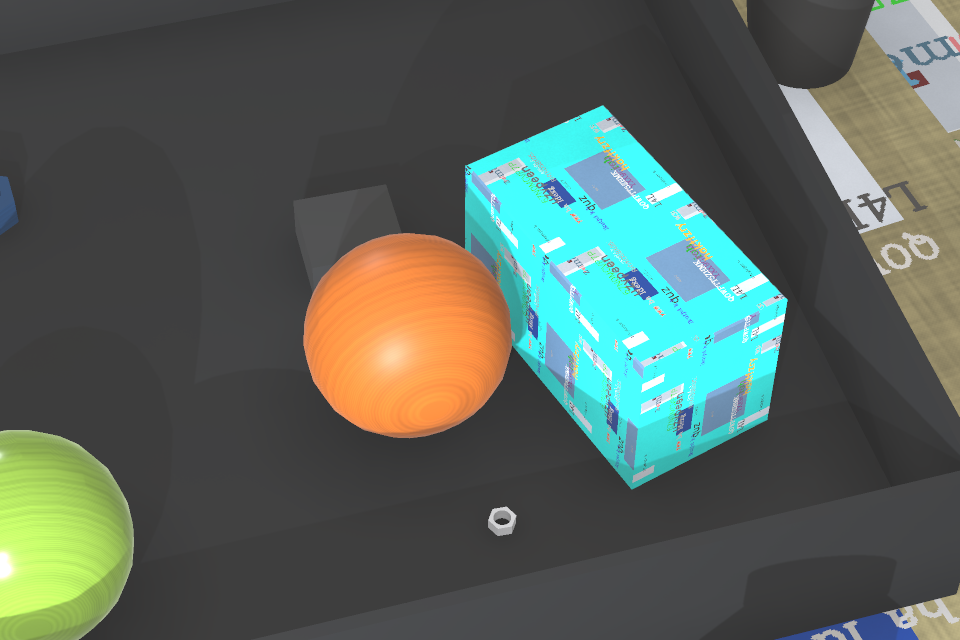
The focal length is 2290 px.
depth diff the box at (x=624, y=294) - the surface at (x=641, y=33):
-20.6 centimeters
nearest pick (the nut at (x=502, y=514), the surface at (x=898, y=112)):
The nut at (x=502, y=514)
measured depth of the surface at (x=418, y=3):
108.4 centimeters
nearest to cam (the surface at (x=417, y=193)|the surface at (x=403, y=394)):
The surface at (x=403, y=394)
